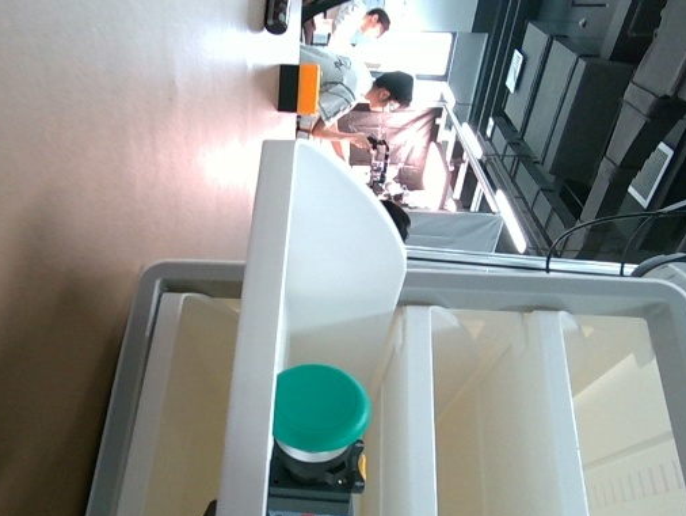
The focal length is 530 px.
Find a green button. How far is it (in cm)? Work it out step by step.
Location: (320, 403)
Endpoints: (322, 365), (322, 451)
Apparent size = 451 - 365 = 86 px
Real size ≈ 3.1 cm
Depth = focal length * real size / apparent size = 530 * 3.1 / 86 = 19.1 cm
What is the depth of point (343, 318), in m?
0.273
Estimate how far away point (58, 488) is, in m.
0.214
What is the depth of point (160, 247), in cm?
32.2
